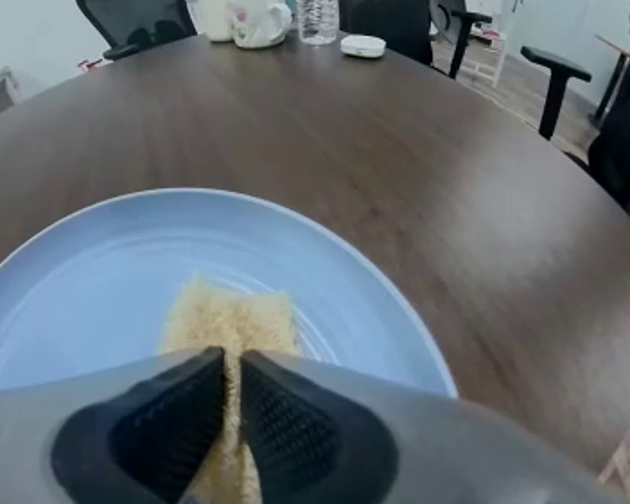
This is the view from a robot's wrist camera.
Query: Let me know the depth of the plate at (78, 284).
Result: ~0.12 m
Query: Report the depth value at the yellow sponge at (230, 311).
Result: ~0.13 m
Query: What distance separates the spot at (280, 348) from the camera?
Result: ~0.13 m
Query: Do you think the spot at (87, 24) or the spot at (133, 42) is closer to the camera?
Result: the spot at (133, 42)
Query: What's the z-distance of the spot at (198, 140) from the camera?
Result: ~0.22 m
Query: Which one's further back, the spot at (334, 4) or the spot at (243, 158)?
Result: the spot at (334, 4)
